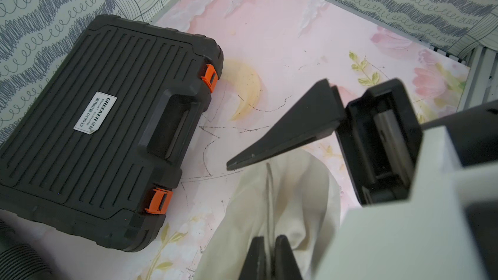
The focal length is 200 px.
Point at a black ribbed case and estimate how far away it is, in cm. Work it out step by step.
Position in the image: (98, 131)
Endpoints: (61, 231), (142, 22)
Apparent span = sqrt((142 - 61)^2 + (231 - 22)^2) = 224 px
True span ≈ 36.2 cm
Depth = focal length * true span / apparent span = 200 * 36.2 / 224 = 32.3 cm
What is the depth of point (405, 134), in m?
0.088
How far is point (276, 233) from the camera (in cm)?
10.3
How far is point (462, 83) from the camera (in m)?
0.444
